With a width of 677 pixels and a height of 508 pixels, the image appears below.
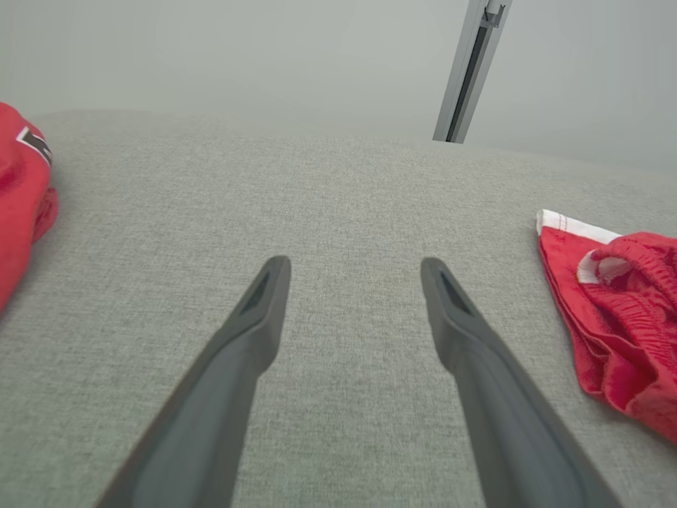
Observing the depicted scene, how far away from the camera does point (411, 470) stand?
136 millimetres

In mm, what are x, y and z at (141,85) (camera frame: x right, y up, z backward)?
(-367, 315, -656)

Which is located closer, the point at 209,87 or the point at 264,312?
the point at 264,312

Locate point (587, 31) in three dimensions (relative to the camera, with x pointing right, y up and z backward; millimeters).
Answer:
(443, 399, -559)

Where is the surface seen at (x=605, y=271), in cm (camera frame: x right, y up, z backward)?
(15.9, -1.1, -19.2)

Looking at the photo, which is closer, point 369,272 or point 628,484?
point 628,484

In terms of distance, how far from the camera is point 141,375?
0.16m

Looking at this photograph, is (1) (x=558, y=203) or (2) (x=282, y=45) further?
(2) (x=282, y=45)

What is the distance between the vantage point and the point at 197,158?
302 millimetres

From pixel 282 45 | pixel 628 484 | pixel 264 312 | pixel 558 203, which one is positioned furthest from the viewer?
pixel 282 45

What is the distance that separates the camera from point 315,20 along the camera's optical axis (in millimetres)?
569

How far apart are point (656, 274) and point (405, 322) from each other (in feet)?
0.44

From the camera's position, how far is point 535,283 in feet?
0.69

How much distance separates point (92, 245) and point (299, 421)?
16.4 centimetres

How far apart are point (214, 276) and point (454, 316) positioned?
154 millimetres

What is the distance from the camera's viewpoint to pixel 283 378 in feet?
0.52

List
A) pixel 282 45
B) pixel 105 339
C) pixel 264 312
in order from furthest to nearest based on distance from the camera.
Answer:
1. pixel 282 45
2. pixel 105 339
3. pixel 264 312

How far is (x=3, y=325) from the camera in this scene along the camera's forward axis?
0.17 meters

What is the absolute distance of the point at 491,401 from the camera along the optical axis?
0.206 ft

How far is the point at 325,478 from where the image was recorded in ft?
0.44

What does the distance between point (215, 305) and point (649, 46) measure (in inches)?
33.26

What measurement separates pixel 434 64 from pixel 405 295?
56.5 cm

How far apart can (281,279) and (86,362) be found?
122 millimetres
